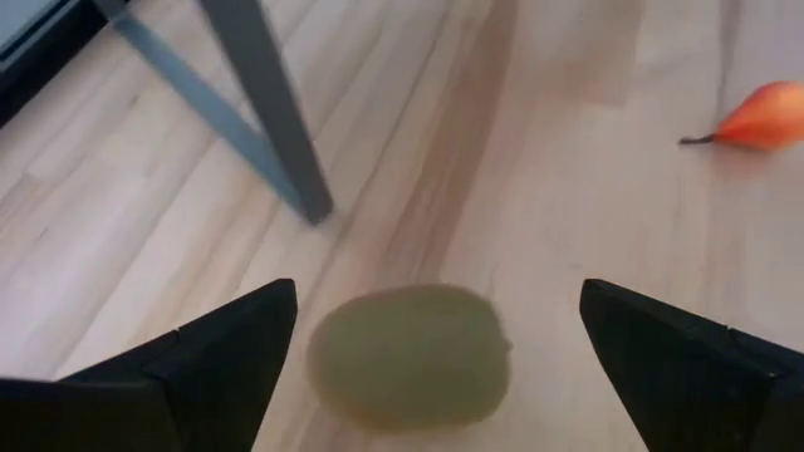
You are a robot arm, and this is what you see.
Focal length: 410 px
[request] Starting from the current fingertip position, how should the arm move in the gripper frame to reach the small orange pear-shaped fruit seen at (763,127)?
1. right: 16.2 cm / up: 3.6 cm / forward: 10.3 cm 2. left: 16.2 cm / up: 3.6 cm / forward: 10.3 cm 3. right: 16.2 cm / down: 3.6 cm / forward: 10.3 cm 4. left: 16.2 cm / down: 3.6 cm / forward: 10.3 cm
[reply] 1
[request] What's the depth to the olive-brown fruit seen at (408,349)?
1. 9.7 cm 2. 17.3 cm
[reply] 2
[request] How much up or down, in tool terms, separates the jaws' aim from the olive-brown fruit seen at (408,349)?
1. up: 5.1 cm 2. down: 5.1 cm
[reply] 2
